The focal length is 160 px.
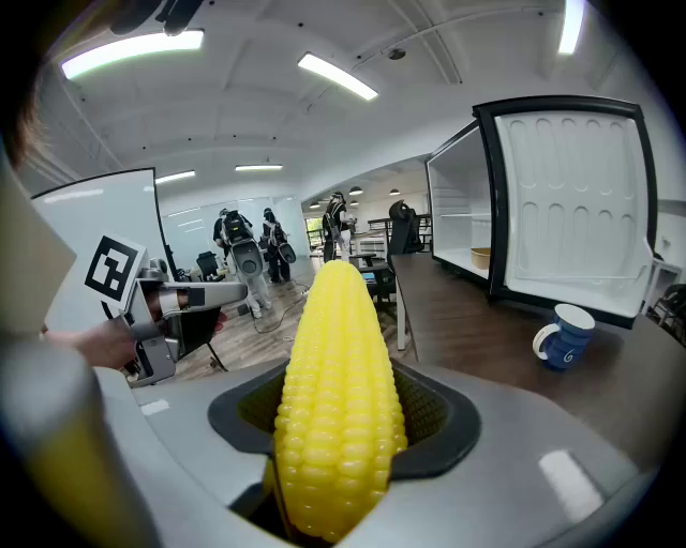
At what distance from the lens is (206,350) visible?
1476 mm

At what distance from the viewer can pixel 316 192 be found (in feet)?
15.758

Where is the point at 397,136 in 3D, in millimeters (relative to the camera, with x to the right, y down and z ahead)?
(1105, -2850, 2601)

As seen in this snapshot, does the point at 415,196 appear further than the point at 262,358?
Yes

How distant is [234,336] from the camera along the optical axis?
1764 mm

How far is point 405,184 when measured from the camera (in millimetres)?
3914

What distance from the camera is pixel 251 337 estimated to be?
1.723 meters

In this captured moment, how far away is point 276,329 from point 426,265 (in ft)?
5.930

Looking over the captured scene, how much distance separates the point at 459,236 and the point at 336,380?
840mm

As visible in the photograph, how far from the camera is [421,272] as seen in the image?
0.650m

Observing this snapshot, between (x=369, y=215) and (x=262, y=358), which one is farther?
(x=369, y=215)

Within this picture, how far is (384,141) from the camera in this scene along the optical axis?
2.821m

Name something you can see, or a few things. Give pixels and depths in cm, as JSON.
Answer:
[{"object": "corn", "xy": [339, 397], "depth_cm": 6.6}, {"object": "fridge", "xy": [462, 213], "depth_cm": 62.3}]

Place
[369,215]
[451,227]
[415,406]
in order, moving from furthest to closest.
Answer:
1. [369,215]
2. [451,227]
3. [415,406]

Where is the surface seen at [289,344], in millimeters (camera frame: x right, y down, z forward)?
(-543, 703, 1539)

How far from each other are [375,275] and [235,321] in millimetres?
2201

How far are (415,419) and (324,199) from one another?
19.353 feet

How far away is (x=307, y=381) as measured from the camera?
0.236 feet
